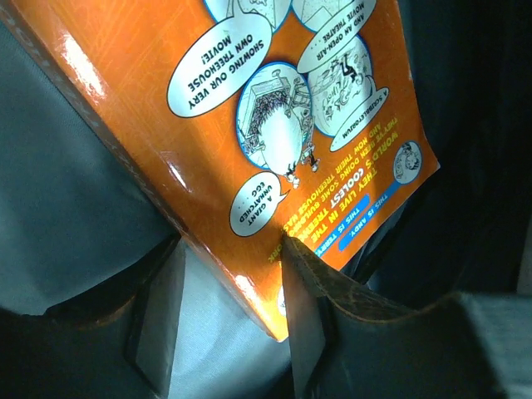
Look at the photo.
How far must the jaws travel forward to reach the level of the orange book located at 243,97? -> 0.020 m
